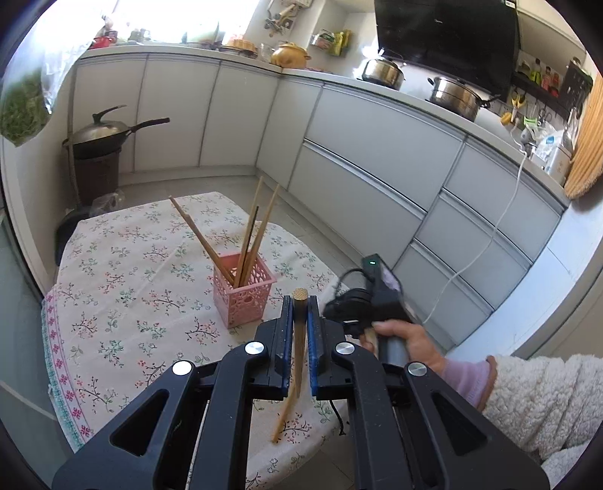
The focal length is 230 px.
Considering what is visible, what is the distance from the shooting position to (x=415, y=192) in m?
0.760

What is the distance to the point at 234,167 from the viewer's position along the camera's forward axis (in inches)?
55.98

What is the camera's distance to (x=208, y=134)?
3.760ft

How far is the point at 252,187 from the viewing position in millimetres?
1419

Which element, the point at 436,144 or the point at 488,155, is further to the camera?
the point at 436,144

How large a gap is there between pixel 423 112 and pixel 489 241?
1.650ft

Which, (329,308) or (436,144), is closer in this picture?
(329,308)

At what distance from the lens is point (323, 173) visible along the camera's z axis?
3.526 ft

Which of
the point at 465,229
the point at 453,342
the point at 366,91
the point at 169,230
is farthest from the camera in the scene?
the point at 366,91

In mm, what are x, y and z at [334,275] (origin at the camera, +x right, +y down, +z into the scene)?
(78, 69, 544)

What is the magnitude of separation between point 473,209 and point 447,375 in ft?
2.059

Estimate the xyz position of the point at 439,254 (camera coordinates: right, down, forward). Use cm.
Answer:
(49.7, 2.9, 73.1)

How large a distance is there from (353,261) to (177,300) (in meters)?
0.868

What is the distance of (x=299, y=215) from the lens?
1.300 meters

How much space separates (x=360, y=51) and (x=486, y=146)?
1341 millimetres

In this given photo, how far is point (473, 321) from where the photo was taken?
646 mm

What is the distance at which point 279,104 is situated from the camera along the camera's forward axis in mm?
1204

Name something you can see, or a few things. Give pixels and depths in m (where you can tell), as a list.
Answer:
- yellow pot (290, 55): 1.020 m
- floral tablecloth (113, 302): 0.296 m
- steel pot (454, 99): 0.695 m
- wok (104, 132)
